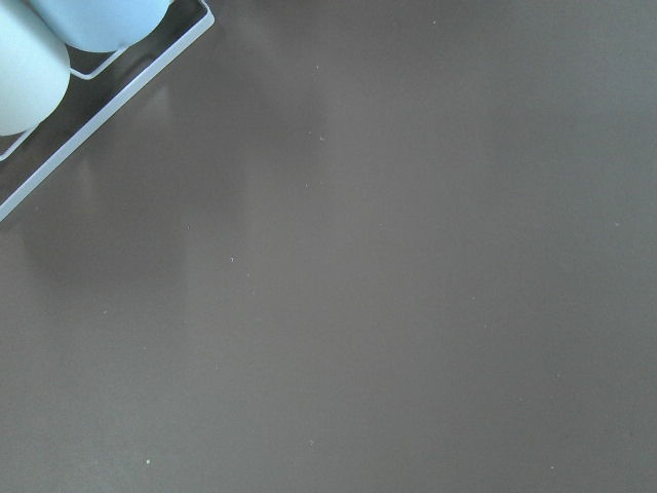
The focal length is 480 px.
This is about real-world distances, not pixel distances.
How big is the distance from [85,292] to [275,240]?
5.72 inches

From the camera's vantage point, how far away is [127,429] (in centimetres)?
35.6

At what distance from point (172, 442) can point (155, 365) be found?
59 mm

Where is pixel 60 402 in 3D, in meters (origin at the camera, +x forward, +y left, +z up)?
(0.355, 0.200, -0.114)

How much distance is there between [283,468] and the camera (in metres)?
0.36

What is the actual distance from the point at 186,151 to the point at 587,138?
29.4cm

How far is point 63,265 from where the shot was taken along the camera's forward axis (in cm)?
35.1

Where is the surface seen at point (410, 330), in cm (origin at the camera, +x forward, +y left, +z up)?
(35.4, -6.0, -6.0)

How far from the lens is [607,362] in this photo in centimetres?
35.6

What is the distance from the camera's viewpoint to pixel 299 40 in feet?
1.14

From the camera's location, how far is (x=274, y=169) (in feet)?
1.15

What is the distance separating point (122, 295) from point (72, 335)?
48 millimetres

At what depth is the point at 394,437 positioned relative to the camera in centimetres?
35.7

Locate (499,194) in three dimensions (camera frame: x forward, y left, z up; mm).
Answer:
(351, -125, 40)

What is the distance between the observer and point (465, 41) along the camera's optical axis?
1.139ft

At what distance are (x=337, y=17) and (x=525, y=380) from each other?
30.0cm

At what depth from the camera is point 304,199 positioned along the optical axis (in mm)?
350

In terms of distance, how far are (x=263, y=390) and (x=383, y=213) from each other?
0.16 metres
